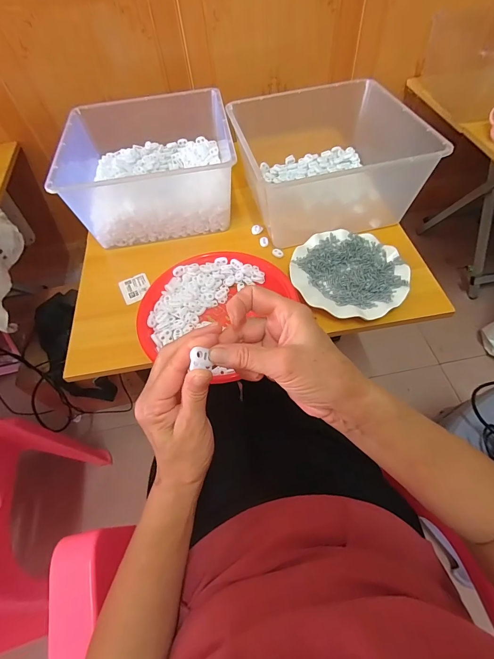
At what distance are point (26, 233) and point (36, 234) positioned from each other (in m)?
0.041

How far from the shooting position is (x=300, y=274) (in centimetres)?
52.6

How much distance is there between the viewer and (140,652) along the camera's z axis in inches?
10.60

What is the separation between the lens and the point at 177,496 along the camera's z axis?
26.9cm

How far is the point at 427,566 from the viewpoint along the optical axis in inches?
12.28

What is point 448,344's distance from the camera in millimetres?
987

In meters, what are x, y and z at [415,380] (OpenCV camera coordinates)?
(0.497, 0.149, 0.945)

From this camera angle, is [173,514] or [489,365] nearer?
[173,514]

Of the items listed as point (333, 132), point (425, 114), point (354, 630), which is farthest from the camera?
point (425, 114)

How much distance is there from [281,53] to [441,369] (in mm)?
955

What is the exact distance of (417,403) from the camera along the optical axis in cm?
92.7

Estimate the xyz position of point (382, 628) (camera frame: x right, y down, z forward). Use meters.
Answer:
(0.088, 0.193, 0.208)

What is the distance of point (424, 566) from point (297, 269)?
0.404 metres

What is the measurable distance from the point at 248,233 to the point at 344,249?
0.625 ft

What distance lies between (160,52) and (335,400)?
91.5cm

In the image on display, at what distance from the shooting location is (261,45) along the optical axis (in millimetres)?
791

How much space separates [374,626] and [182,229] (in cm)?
58.1

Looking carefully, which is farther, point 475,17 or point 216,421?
point 475,17

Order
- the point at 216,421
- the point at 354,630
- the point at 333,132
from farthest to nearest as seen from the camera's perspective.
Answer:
1. the point at 333,132
2. the point at 216,421
3. the point at 354,630

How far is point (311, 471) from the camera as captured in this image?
1.538 feet

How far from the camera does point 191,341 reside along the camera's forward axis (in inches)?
9.84

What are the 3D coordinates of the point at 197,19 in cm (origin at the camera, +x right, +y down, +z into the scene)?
(-11.1, -69.5, 72.0)
